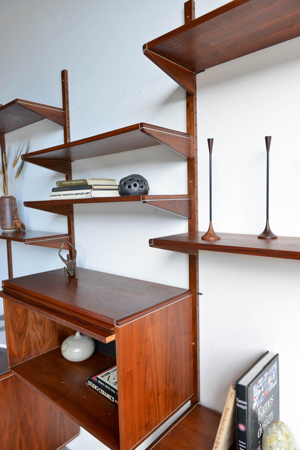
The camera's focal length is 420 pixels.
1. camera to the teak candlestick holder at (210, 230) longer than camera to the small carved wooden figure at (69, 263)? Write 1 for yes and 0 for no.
0
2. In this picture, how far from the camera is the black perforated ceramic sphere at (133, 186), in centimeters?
about 143.1 centimeters
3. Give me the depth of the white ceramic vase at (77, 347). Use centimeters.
about 173.9 centimeters
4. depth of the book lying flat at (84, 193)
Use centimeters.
about 156.9 centimeters
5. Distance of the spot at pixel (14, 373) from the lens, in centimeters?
about 170.7 centimeters
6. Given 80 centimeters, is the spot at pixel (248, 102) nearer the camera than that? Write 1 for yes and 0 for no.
0
